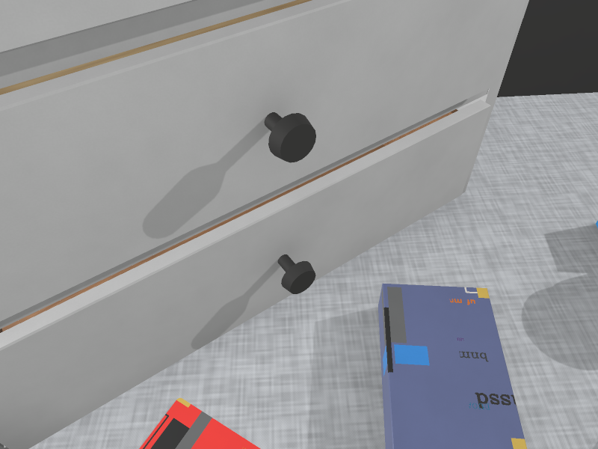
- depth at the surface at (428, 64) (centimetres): 32
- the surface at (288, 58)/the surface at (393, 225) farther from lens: surface at (393, 225)
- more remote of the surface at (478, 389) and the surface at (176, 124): surface at (478, 389)
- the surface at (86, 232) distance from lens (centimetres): 24
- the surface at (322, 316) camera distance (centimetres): 41
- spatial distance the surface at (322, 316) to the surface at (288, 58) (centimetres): 24
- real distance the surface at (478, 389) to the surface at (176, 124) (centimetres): 27
